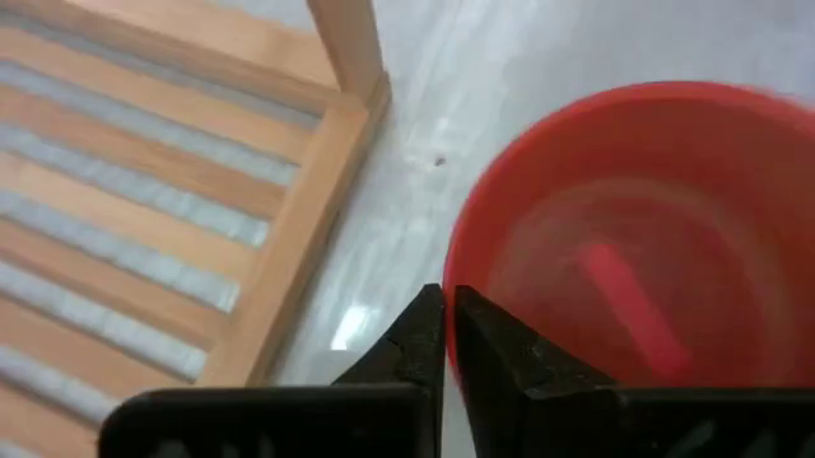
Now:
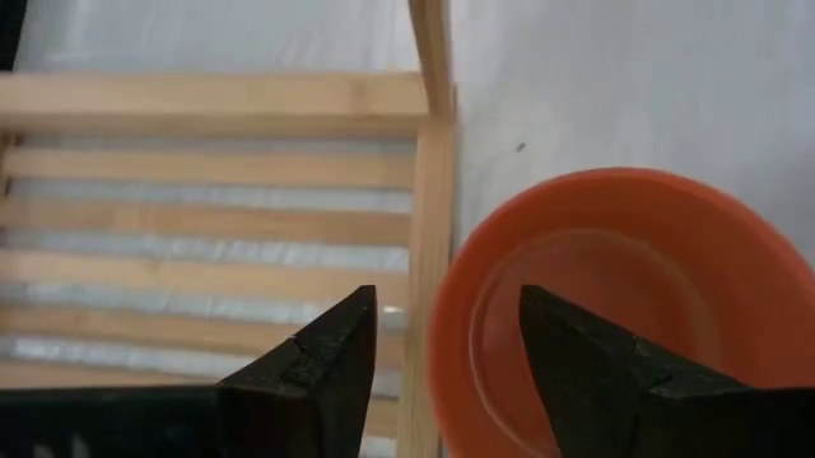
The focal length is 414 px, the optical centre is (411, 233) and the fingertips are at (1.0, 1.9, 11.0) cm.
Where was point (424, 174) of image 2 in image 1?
[316, 154]
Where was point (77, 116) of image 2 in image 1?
out of view
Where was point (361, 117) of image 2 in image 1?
[273, 72]
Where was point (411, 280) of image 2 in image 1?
[259, 257]
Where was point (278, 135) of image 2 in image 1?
[194, 69]
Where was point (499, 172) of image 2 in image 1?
[407, 180]
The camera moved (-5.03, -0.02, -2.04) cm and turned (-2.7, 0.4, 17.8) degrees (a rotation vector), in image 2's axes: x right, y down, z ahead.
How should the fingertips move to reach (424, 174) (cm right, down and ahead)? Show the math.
In image 1: (316, 154)
Lens distortion: small
Corrected for the turn = (316, 154) rotated by (2.7, -0.4, -17.8) degrees = (289, 168)
Disparity in x = 289 - 424 = -135 px
Pixels from centre = 289 - 411 = -122 px
Depth = (focal length * move right - pixels from centre * move ahead) / disparity = (414 * (-5.03) - (-122) * (-2.04)) / (-135) = (-2082.42 - 248.88) / (-135) = -2331.3 / (-135) = 17.3 cm
Right of the camera = (x - centre x) * depth / focal length = (424 - 411) * 17.3 / 414 = 0.5 cm
Down from the camera = (y - centre y) * depth / focal length = (174 - 233) * 17.3 / 414 = -2.5 cm
Offset = (right, down, depth) - fingertips = (0.5, -2.5, 17.3) - (1.0, 1.9, 11.0) = (-0.5, -4.4, 6.3) cm
If I closed now, would that point be between the fingertips? no
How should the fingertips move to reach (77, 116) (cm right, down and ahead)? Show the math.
In image 1: out of view, so can't triangulate
Depth by eye ≈ 19.0 cm
Right of the camera ≈ -15.6 cm
Down from the camera ≈ -5.4 cm
Offset = (right, down, depth) - fingertips = (-15.6, -5.4, 19.0) - (1.0, 1.9, 11.0) = (-16.6, -7.3, 8.0) cm
If I closed now, would that point be between the fingertips? no
